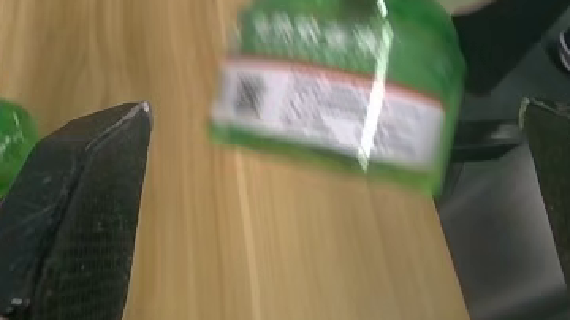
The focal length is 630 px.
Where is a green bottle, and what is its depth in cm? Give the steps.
Position in the image: (342, 75)
Opposite edges: (238, 31), (461, 89)
Size in pixels = sqrt((461 - 238)^2 + (89 - 31)^2) = 230 px
True size ≈ 3.6 cm
Distance from the camera = focal length * true size / size in pixels = 630 * 3.6 / 230 = 9.9 cm
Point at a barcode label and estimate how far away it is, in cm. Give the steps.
Position in the image: (314, 106)
Opposite edges: (224, 85), (439, 134)
Size in pixels = sqrt((439 - 224)^2 + (134 - 85)^2) = 221 px
True size ≈ 3.4 cm
Distance from the camera = focal length * true size / size in pixels = 630 * 3.4 / 221 = 9.7 cm
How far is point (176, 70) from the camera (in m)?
0.37
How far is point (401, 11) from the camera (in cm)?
9.4
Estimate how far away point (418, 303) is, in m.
0.29
